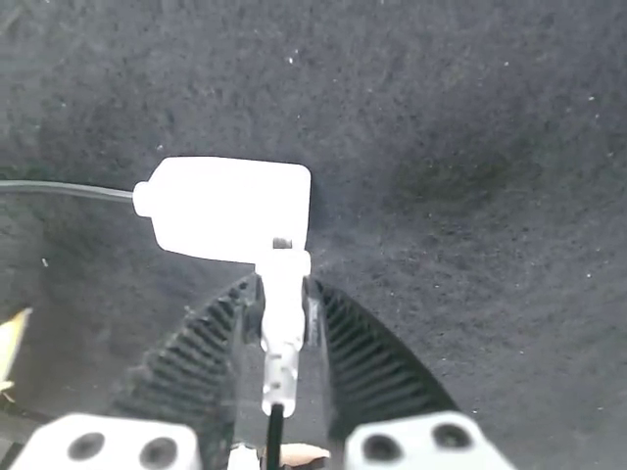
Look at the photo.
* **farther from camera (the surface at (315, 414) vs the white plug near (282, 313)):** The surface at (315, 414)
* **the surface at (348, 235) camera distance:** 16 cm
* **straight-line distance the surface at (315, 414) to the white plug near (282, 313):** 13 cm
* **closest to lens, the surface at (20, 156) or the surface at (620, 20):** The surface at (620, 20)
